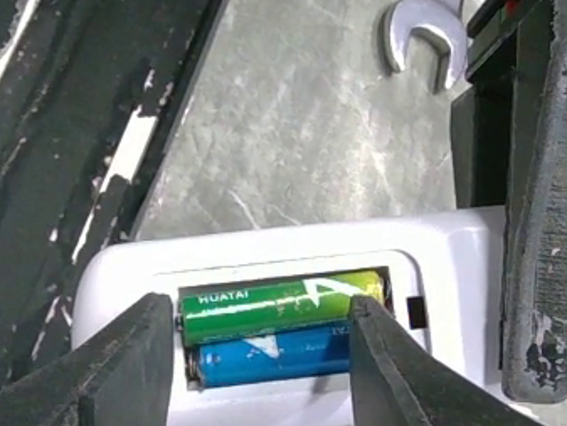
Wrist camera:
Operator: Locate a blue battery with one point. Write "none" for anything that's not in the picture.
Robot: (273,356)
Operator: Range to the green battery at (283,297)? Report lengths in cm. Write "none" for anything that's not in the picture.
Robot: 14.9
